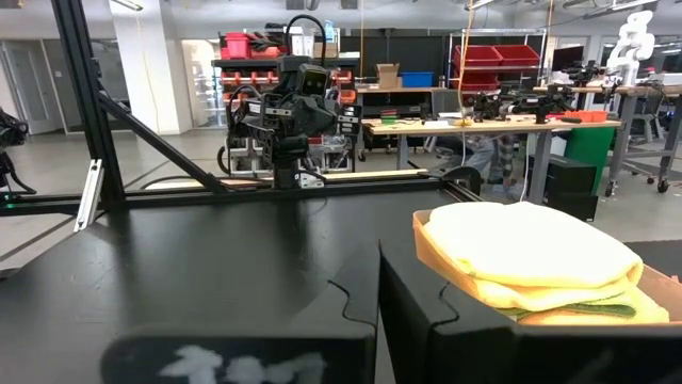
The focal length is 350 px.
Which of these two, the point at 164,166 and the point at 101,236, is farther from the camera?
the point at 164,166

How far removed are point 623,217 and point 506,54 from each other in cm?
278.4

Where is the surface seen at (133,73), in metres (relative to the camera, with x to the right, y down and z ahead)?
(-3.168, -1.832, 5.203)

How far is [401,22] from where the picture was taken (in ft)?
15.551

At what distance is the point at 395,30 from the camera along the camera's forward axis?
4532mm

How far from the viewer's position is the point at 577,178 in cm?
260.7

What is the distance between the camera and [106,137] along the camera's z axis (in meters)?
0.671

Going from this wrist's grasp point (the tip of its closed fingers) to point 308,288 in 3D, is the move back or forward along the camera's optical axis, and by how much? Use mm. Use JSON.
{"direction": "forward", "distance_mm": 313}

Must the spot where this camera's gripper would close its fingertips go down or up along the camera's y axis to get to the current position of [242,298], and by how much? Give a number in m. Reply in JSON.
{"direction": "down", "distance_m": 0.103}

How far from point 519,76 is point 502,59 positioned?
35.2cm

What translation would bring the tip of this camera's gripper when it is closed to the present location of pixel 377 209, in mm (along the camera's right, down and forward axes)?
(56, 11, 553)

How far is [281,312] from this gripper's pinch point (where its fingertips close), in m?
0.304

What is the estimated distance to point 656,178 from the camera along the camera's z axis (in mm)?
3380

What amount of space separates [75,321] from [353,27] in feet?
16.498

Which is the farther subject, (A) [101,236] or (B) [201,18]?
(B) [201,18]

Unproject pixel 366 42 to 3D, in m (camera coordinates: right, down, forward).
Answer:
(0.304, -2.007, 4.568)

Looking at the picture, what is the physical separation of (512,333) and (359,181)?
0.781 meters

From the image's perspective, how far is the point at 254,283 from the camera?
43.4 cm

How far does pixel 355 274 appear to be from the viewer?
0.256 ft

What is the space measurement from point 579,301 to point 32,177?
4.831 metres

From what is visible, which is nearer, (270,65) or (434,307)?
(434,307)

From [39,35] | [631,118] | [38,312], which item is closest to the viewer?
[38,312]

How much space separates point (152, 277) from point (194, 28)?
18.461 feet

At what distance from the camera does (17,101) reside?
16.037ft

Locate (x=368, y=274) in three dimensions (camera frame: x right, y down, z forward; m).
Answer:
(0.006, 0.018, 0.078)

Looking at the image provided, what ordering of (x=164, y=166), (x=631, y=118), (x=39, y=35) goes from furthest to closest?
(x=39, y=35), (x=164, y=166), (x=631, y=118)

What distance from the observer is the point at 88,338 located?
34.5 centimetres
